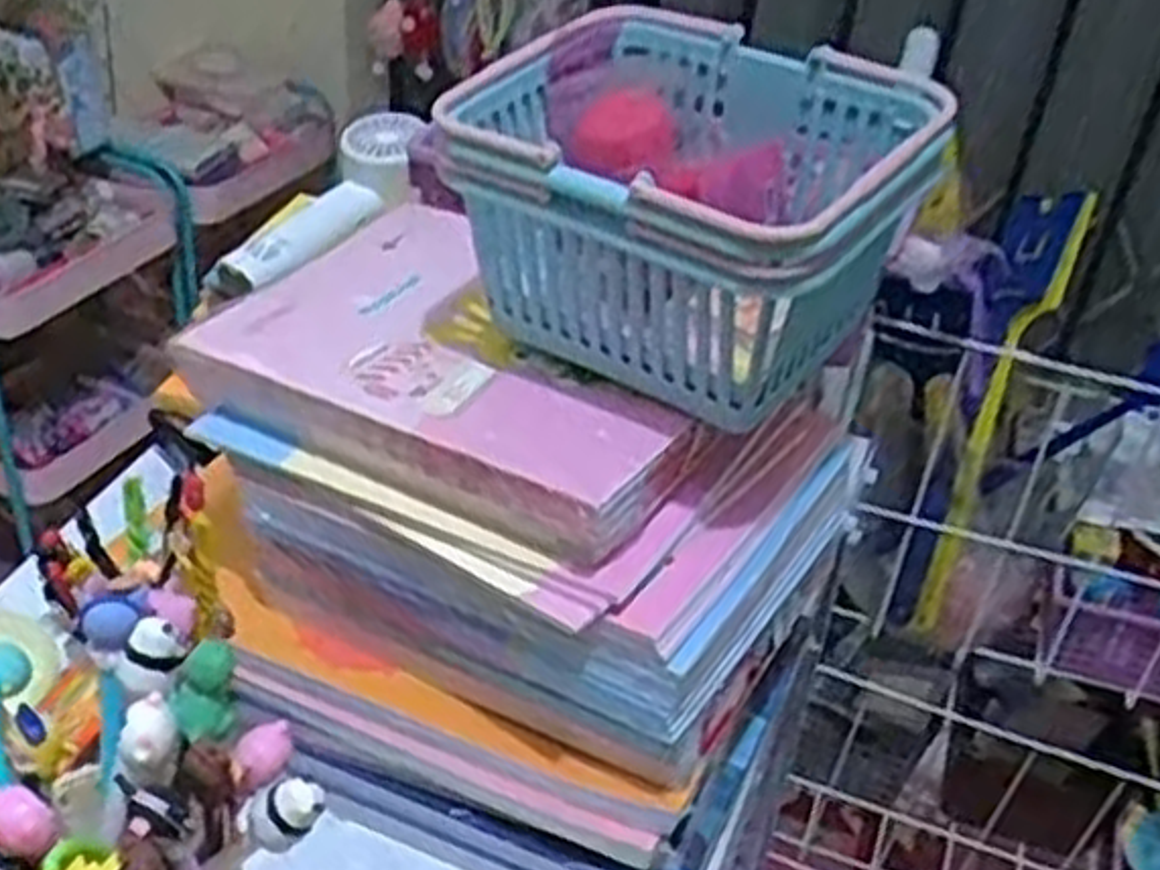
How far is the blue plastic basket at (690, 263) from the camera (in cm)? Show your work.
Endpoints: (433, 106), (874, 296)
Real span ~ 17.8 cm
Span in pixels = sqrt((874 - 433)**2 + (296 - 106)**2) = 480 px
Focal length ~ 1320 px
Depth = focal length * real span / span in pixels = 1320 * 17.8 / 480 = 49.0 cm
